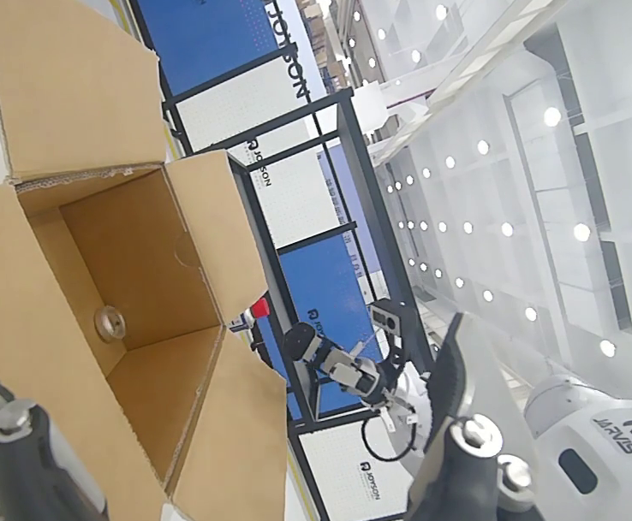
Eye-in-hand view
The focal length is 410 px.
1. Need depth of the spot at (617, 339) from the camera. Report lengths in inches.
186.2
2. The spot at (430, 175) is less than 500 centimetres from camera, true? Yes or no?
no
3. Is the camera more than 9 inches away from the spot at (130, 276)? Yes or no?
yes
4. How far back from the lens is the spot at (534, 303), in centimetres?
558.9
